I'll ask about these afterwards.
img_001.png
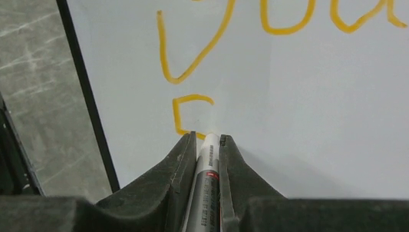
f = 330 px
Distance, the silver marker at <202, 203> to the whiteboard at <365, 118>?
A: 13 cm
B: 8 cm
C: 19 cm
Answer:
A
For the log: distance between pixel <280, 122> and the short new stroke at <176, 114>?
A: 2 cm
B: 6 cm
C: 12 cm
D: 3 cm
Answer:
B
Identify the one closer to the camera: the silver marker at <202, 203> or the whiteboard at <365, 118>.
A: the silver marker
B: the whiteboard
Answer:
A
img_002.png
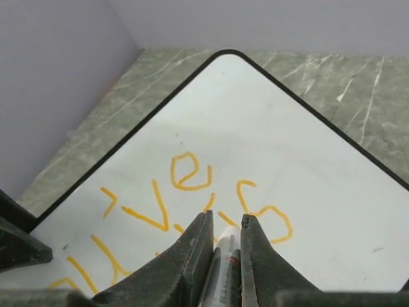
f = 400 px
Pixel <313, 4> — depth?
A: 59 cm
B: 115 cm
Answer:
A
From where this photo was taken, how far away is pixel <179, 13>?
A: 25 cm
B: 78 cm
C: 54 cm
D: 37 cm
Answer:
B
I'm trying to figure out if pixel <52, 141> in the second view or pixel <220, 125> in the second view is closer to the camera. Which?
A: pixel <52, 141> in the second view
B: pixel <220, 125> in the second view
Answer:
B
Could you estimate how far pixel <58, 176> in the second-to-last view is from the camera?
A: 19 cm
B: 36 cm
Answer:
B
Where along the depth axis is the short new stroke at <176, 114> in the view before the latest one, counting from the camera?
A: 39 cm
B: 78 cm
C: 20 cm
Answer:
C
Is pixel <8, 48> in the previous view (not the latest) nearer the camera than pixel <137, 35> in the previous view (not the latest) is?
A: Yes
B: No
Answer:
B
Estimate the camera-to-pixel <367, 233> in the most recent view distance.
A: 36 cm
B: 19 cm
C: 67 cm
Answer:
A
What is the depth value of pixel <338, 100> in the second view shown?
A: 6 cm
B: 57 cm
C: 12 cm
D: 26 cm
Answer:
B
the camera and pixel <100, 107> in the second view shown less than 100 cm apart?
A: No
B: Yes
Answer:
B
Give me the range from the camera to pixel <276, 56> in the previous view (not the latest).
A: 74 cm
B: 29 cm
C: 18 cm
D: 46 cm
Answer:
C
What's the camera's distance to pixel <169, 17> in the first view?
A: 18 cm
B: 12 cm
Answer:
A
